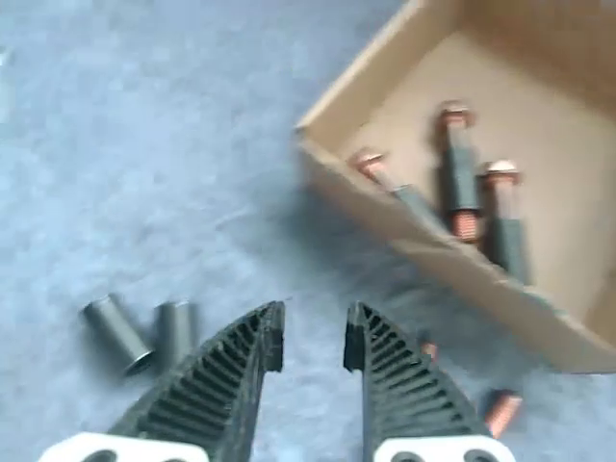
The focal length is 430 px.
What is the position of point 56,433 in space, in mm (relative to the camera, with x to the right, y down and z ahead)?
(-113, 87, 185)

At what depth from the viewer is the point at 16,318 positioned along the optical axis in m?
0.202

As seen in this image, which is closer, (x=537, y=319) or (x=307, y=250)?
(x=537, y=319)

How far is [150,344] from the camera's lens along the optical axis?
18.9 centimetres

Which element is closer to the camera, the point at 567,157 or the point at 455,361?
the point at 455,361

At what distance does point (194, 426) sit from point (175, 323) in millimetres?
116

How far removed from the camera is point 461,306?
0.205 m

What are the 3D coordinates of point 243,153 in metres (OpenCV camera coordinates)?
(-0.040, -0.042, 0.232)

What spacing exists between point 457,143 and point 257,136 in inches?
4.13

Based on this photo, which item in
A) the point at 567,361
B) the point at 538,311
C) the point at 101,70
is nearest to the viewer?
the point at 538,311

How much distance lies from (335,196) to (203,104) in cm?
9.6

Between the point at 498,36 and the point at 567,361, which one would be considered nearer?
the point at 567,361

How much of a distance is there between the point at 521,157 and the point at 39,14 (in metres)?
0.297

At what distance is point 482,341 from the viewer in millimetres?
200

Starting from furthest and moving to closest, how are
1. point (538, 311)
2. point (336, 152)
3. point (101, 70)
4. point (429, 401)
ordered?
point (101, 70) > point (336, 152) > point (538, 311) > point (429, 401)

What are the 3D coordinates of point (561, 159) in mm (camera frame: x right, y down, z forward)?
(128, -38, 230)

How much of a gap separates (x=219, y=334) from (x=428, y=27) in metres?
0.198

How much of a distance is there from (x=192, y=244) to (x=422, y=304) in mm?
115

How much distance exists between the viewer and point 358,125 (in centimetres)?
23.1

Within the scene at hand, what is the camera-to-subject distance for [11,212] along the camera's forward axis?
219mm

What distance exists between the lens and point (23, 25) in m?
0.263

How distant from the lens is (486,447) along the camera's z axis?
0.244 feet

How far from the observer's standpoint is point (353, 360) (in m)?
0.109
